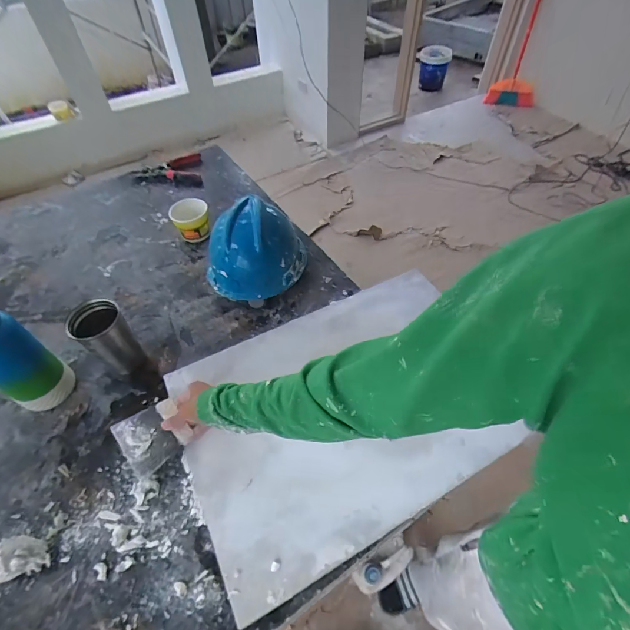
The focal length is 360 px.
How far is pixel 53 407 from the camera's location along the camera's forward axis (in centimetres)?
65.4

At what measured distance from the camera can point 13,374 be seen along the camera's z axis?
56.8cm

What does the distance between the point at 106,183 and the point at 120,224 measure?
21.2 centimetres

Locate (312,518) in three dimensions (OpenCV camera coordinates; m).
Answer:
(-0.003, 0.302, 0.532)

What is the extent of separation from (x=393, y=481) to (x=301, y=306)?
39.8 cm

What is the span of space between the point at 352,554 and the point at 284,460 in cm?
16.6

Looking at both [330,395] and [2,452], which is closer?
[330,395]

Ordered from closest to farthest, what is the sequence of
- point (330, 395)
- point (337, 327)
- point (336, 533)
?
point (330, 395), point (336, 533), point (337, 327)

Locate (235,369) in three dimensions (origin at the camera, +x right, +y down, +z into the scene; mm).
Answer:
(-157, 107, 707)

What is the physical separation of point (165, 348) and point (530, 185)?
247.9 centimetres

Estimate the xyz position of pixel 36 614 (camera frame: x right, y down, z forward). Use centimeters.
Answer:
(-36.9, 39.8, 47.6)

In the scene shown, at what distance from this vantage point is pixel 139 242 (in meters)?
0.929

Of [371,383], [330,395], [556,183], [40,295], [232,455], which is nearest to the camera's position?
[371,383]

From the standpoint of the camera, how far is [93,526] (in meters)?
0.537

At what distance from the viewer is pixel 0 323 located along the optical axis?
1.767ft

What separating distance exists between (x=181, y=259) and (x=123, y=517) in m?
0.562

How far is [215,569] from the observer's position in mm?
504

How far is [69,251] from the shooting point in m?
0.920

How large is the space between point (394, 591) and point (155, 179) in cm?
139.2

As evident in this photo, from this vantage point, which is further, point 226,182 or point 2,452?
point 226,182

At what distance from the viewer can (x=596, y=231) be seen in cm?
18.3

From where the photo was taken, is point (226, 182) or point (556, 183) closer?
point (226, 182)

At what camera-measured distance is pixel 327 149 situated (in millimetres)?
2609
